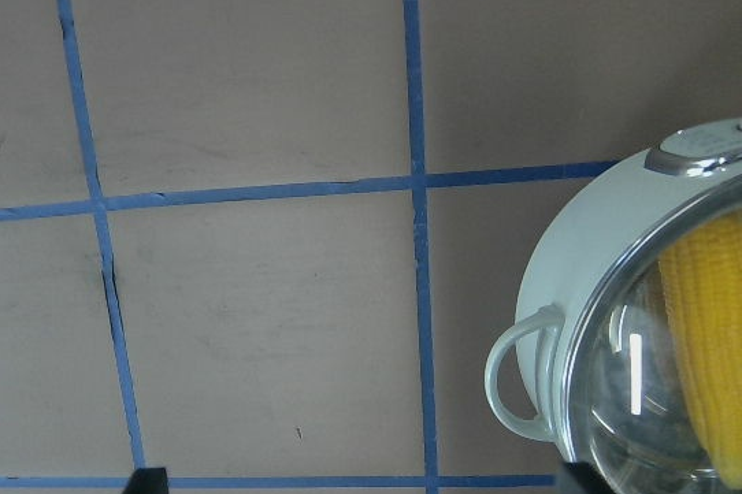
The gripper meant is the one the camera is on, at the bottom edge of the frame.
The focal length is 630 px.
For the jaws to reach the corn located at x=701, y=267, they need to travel 204 millimeters right, 29 millimeters up and 190 millimeters forward.
